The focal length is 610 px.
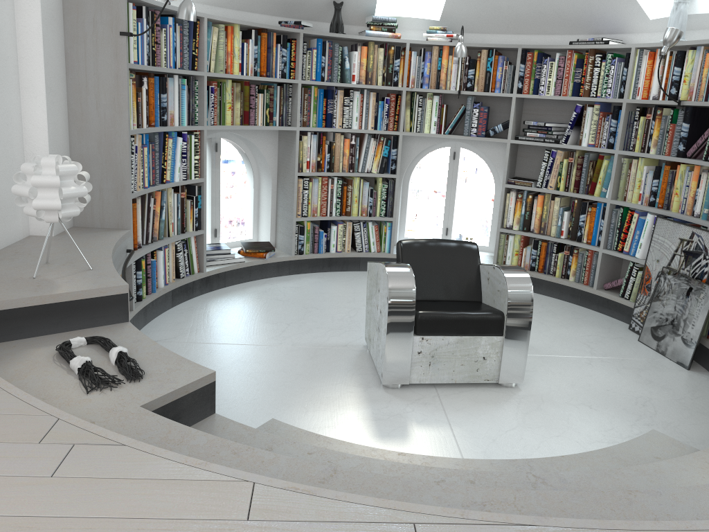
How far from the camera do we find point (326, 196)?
5410 millimetres

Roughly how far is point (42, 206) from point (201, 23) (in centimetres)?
220

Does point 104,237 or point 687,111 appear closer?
point 104,237

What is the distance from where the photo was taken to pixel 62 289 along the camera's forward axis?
2.57 metres

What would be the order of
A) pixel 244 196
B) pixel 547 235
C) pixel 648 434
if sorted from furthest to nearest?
pixel 244 196
pixel 547 235
pixel 648 434

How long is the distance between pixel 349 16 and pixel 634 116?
248 cm

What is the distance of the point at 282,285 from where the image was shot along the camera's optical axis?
509cm

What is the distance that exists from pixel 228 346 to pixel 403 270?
1.25 meters

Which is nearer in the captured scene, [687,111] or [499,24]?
[687,111]

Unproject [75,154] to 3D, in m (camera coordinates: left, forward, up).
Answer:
(1.63, 3.59, 0.55)

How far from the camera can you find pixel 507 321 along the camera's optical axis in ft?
11.1

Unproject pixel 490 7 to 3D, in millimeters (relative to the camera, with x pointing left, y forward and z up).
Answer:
(-1137, 5130, 2008)

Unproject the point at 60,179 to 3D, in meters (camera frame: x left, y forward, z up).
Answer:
(1.27, 2.66, 0.29)

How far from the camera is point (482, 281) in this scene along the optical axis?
3747mm

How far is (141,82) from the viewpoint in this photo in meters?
3.84

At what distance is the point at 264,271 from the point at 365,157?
135 centimetres

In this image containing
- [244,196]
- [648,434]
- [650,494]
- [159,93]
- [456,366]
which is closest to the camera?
[650,494]

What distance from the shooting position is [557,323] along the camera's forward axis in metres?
4.61

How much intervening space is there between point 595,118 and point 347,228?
2.25 metres

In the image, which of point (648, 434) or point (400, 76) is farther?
point (400, 76)

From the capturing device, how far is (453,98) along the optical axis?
18.4 feet

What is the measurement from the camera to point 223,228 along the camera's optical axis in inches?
1004

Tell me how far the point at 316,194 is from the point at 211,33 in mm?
1594
